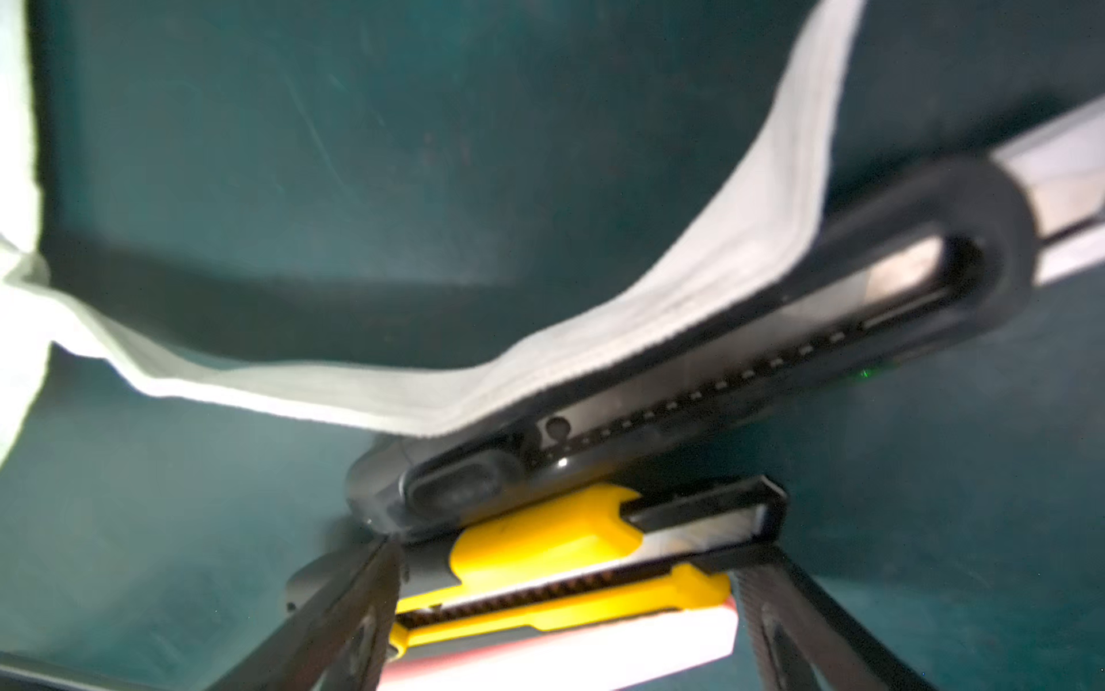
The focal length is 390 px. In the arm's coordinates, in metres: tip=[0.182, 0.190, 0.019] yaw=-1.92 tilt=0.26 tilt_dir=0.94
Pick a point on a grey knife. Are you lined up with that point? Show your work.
Grey knife: at (746, 369)
Where the gripper would land: (575, 565)
Offset right in the image ≈ 0.030 m
Offset up in the image ≈ 0.051 m
Image right, in the arm's axes = (cos(yaw), sin(yaw)) = (cos(-1.92), sin(-1.92)) = (-0.342, -0.940)
Image up, in the arm's axes = (-sin(yaw), cos(yaw)) = (0.940, -0.342)
Move = offset right × image right + offset up × image up = 0.030 × (-0.342, -0.940) + 0.051 × (0.940, -0.342) = (0.038, -0.046) m
New position = tip + move = (0.182, 0.190) + (0.038, -0.046) = (0.220, 0.144) m
Distance to move = √(0.038² + (-0.046)²) = 0.060 m
Lined up (within 0.02 m)? 0.060 ≥ 0.02, so no
